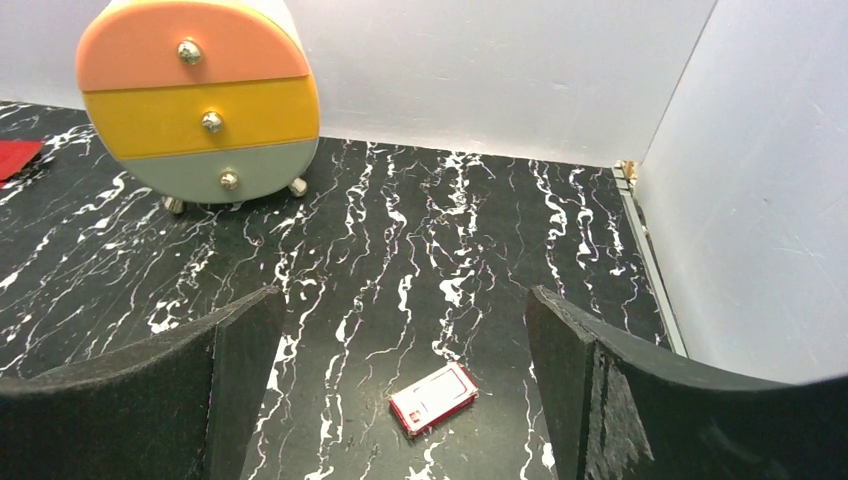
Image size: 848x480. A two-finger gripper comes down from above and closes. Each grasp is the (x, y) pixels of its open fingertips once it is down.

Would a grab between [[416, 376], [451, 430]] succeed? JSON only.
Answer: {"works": true}

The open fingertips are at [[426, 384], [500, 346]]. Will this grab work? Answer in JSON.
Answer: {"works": false, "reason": "finger_hits_object"}

